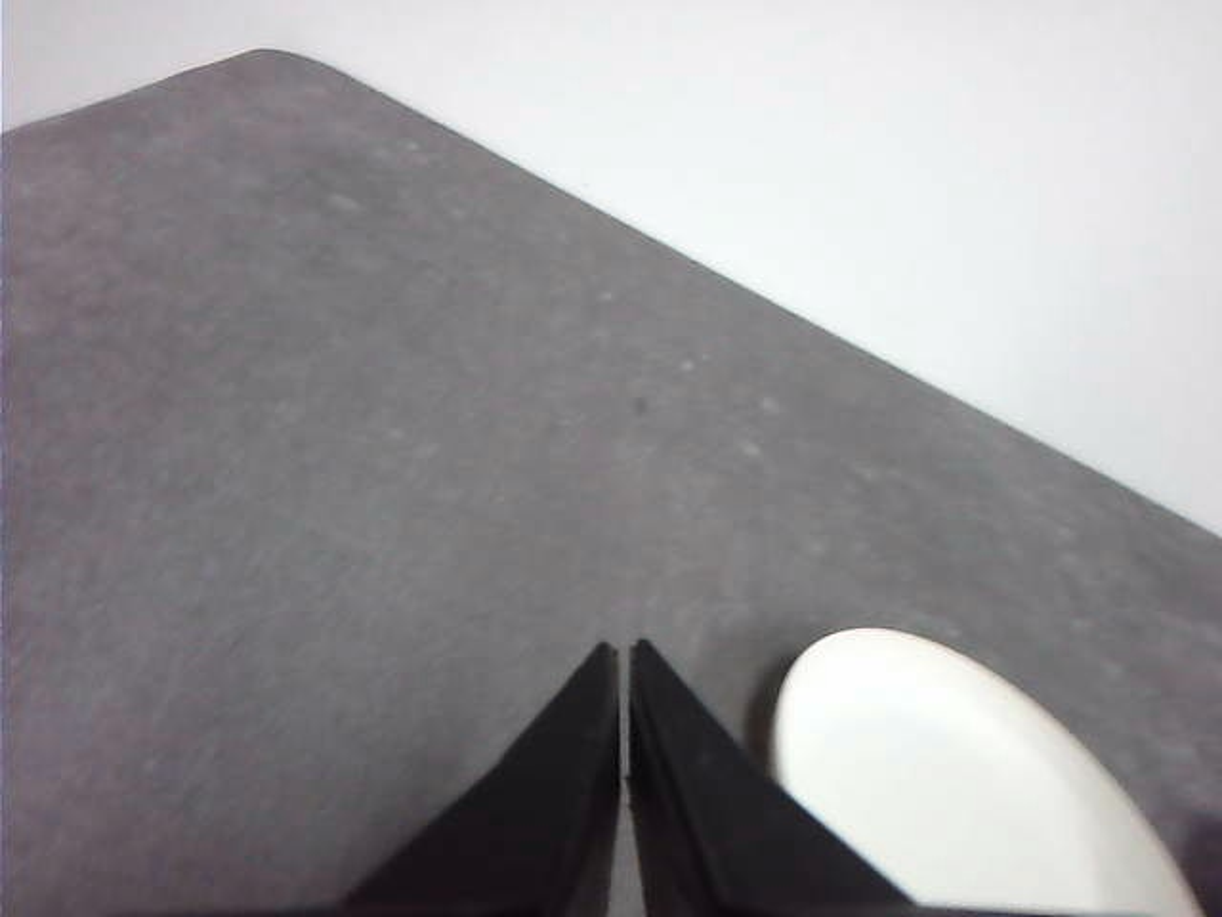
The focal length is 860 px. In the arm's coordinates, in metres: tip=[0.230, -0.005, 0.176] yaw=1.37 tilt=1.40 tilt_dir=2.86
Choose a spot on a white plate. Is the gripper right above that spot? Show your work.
White plate: at (955, 782)
Going straight down, the gripper lands: below the picture
Error right in the picture ≈ 0.227 m
Error up in the picture ≈ 0.162 m
Picture right, in the arm's axes = (cos(yaw), sin(yaw)) = (cos(1.37), sin(1.37)) = (0.199, 0.980)
Picture up, in the arm's axes = (-sin(yaw), cos(yaw)) = (-0.980, 0.199)
Move = error right × picture right + error up × picture up = 0.227 × (0.199, 0.980) + 0.162 × (-0.980, 0.199) = (-0.114, 0.255) m
New position = tip + move = (0.230, -0.005) + (-0.114, 0.255) = (0.116, 0.250) m
Distance to move = √((-0.114)² + 0.255²) = 0.279 m
Lined up (within 0.02 m)? 0.279 ≥ 0.02, so no
